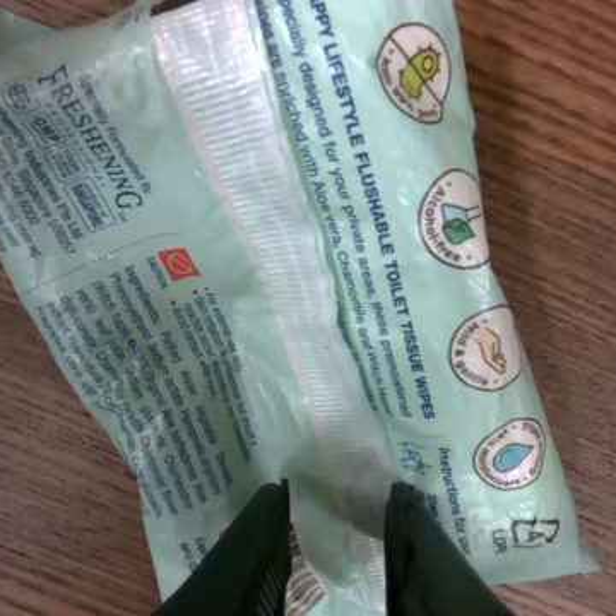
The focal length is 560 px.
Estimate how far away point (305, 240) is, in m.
0.09
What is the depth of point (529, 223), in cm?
10.5
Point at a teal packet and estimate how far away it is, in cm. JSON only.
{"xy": [211, 154], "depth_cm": 8.5}
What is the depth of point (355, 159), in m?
0.08
